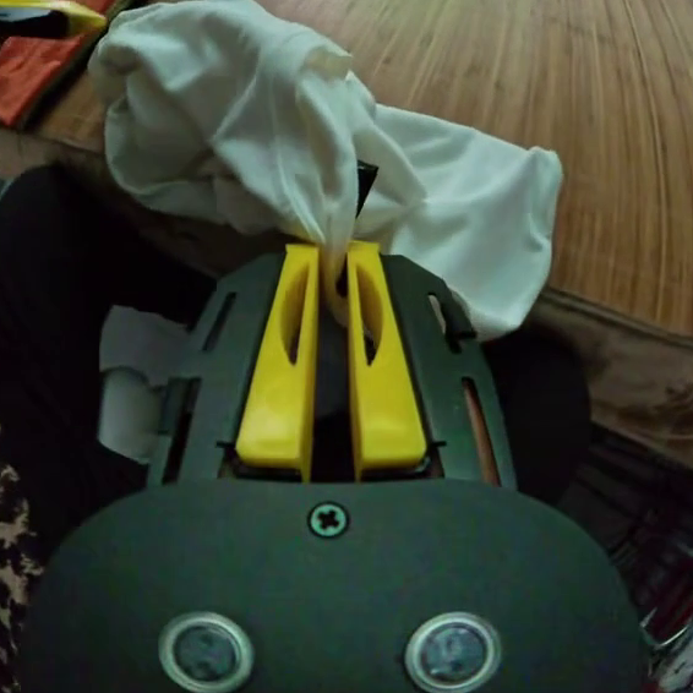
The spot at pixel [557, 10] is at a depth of 11.3 in.
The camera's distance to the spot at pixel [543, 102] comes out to 11.4 in.
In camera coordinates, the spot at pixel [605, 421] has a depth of 15.0 in.
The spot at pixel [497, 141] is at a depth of 9.6 in.
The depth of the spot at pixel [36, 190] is 15.7 in.
